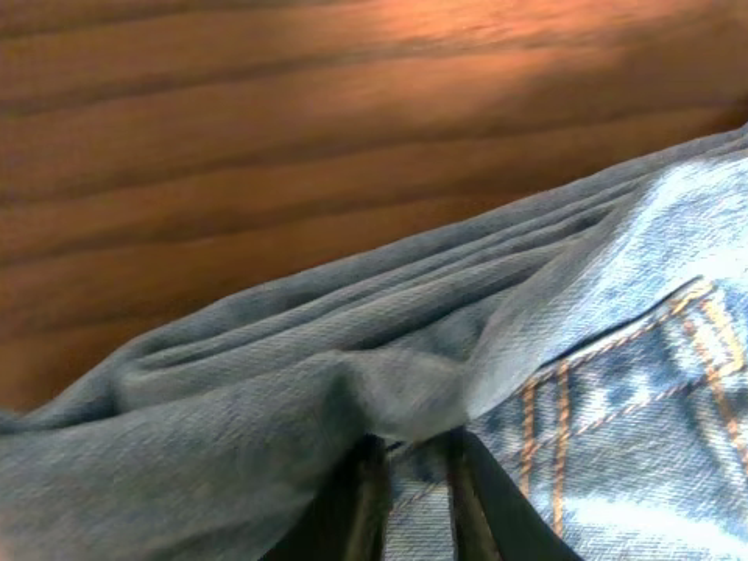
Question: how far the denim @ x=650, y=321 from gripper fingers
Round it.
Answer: 2in

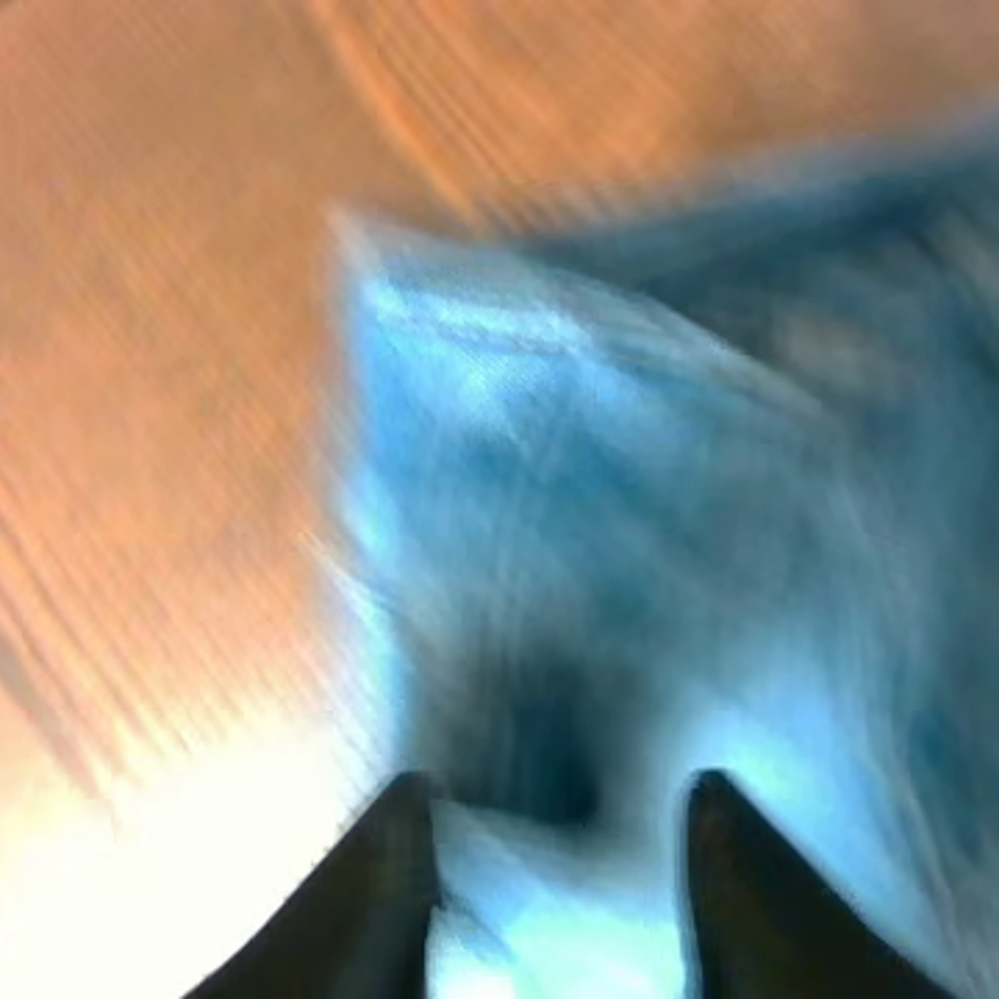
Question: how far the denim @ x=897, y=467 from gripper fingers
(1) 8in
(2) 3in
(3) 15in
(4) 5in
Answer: (1) 8in

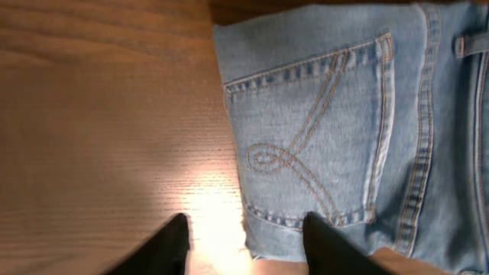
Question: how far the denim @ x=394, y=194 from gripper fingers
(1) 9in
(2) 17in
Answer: (1) 9in

